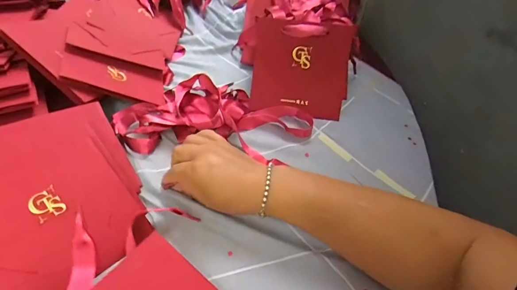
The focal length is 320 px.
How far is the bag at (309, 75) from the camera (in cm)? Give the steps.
Endpoints: (252, 66), (347, 75)
Actual span ≈ 14.6 cm
Span in pixels = sqrt((347 - 252)^2 + (75 - 66)^2) = 95 px
Depth = focal length * actual span / span in pixels = 320 * 14.6 / 95 = 49.2 cm
